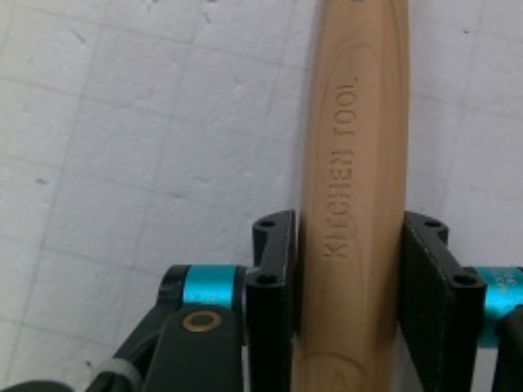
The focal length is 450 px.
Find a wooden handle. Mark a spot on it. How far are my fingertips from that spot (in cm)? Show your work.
Where the fingertips would meet: at (341, 257), depth: about 11.4 cm
Wooden handle: at (355, 151), depth: about 8.4 cm
Forward = object depth - fingertip depth = 8.4 - 11.4 = -3.0 cm
Right of the fingertips: about 0.0 cm
Down from the fingertips: about -2.2 cm
Distance = sqrt(forward^2 + right^2 + down^2) = sqrt((-3.0)^2 + 0.0^2 + (-2.2)^2) = 3.7 cm
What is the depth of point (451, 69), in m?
0.12
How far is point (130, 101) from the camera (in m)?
0.12
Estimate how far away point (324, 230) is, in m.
0.08
